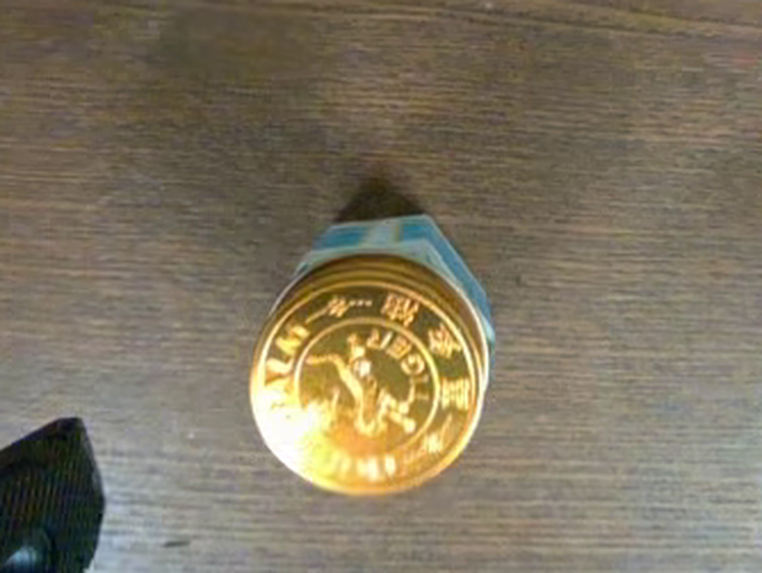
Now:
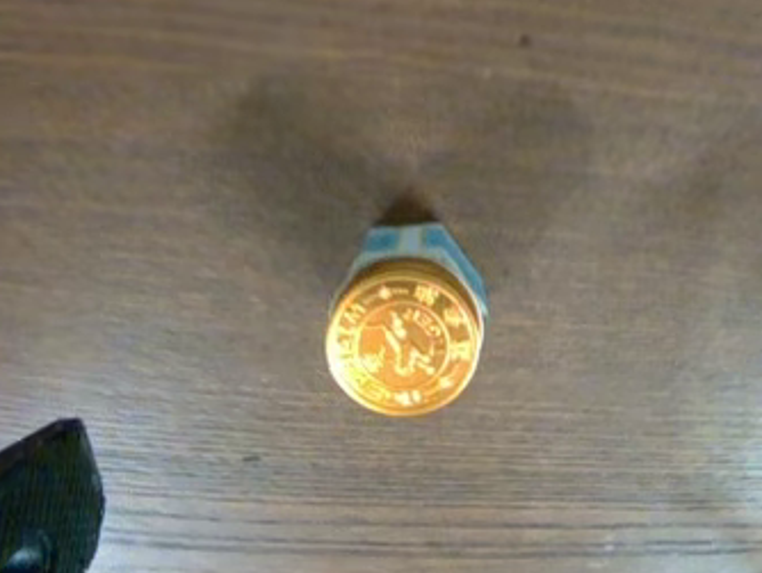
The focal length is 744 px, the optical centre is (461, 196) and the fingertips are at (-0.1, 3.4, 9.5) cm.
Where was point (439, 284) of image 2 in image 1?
[420, 292]
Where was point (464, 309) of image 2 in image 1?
[459, 330]
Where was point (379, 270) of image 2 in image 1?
[330, 272]
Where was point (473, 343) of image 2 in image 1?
[474, 382]
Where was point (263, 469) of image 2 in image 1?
[194, 557]
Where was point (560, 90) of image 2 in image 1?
[588, 25]
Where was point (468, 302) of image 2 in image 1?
[466, 320]
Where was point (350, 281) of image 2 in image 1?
[288, 291]
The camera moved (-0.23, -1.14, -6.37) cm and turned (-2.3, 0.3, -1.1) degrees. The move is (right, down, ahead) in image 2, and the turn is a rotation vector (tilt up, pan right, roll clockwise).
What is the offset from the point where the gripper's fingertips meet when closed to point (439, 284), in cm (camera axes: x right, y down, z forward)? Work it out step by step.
In image 1: (420, 292)
Lens distortion: small
Corrected for the turn = (420, 292) rotated by (2.3, -0.3, 1.1) degrees = (415, 261)
Disparity in x = 415 - 439 = -24 px
Pixels from centre = 415 - 461 = -46 px
Depth = (focal length × move right - pixels from centre × move ahead) / disparity = (744 × (-0.23) - (-46) × (-6.37)) / (-24) = (-171.12 - 293.02) / (-24) = -464.14 / (-24) = 19.3 cm
Right of the camera = (x - centre x) × depth / focal length = (439 - 461) × 19.3 / 744 = -0.6 cm
Down from the camera = (y - centre y) × depth / focal length = (284 - 196) × 19.3 / 744 = 2.3 cm
From the fingertips = (right, down, depth) - fingertips = (-0.6, 2.3, 19.3) - (-0.1, 3.4, 9.5) = (-0.5, -1.1, 9.8) cm
If I closed now, would that point be between the fingertips? no
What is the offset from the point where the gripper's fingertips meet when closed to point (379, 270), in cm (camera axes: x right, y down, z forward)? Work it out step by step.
In image 1: (330, 272)
Lens distortion: small
Corrected for the turn = (330, 272) rotated by (2.3, -0.3, 1.1) degrees = (325, 239)
Disparity in x = 325 - 379 = -54 px
Pixels from centre = 325 - 461 = -136 px
Depth = (focal length × move right - pixels from centre × move ahead) / disparity = (744 × (-0.23) - (-136) × (-6.37)) / (-54) = (-171.12 - 866.32) / (-54) = -1037.44 / (-54) = 19.2 cm
Right of the camera = (x - centre x) × depth / focal length = (379 - 461) × 19.2 / 744 = -2.1 cm
Down from the camera = (y - centre y) × depth / focal length = (270 - 196) × 19.2 / 744 = 1.9 cm
From the fingertips = (right, down, depth) - fingertips = (-2.1, 1.9, 19.2) - (-0.1, 3.4, 9.5) = (-2.0, -1.5, 9.7) cm
If I closed now, would that point be between the fingertips? no
